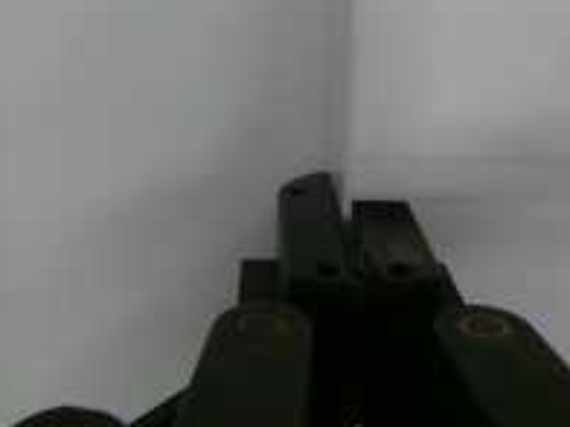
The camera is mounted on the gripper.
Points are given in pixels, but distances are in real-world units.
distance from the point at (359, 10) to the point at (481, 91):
2 centimetres
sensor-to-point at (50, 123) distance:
11 centimetres
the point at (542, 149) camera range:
10 centimetres
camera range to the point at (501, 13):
10 centimetres
